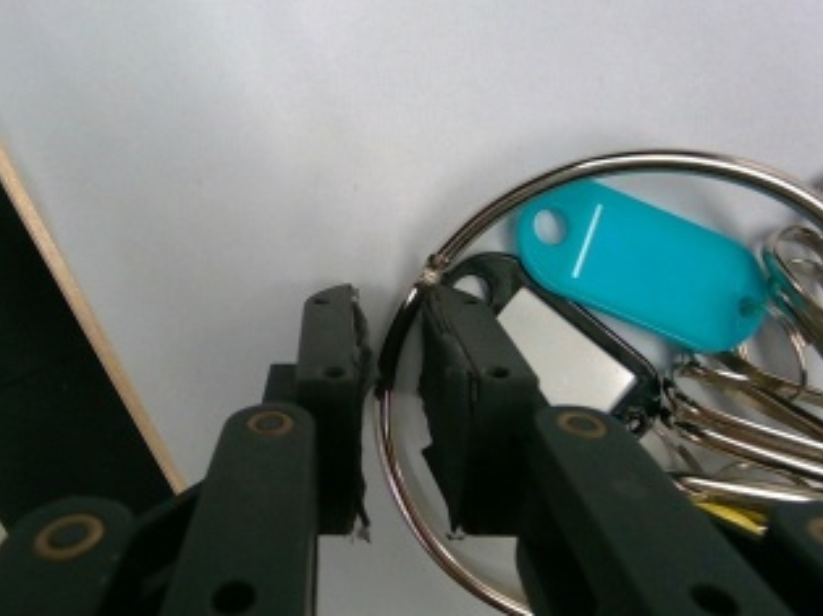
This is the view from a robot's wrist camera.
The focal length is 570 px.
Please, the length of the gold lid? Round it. No gold lid in view, so I can't say.
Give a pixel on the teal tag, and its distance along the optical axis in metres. (638, 266), 0.10 m
